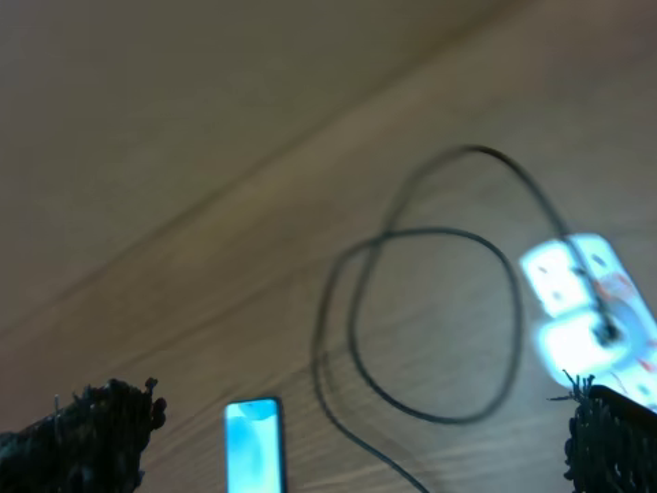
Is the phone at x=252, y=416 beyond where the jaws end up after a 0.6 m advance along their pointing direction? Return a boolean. False
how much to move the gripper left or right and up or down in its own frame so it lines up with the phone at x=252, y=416 Left 125 mm, down 300 mm.
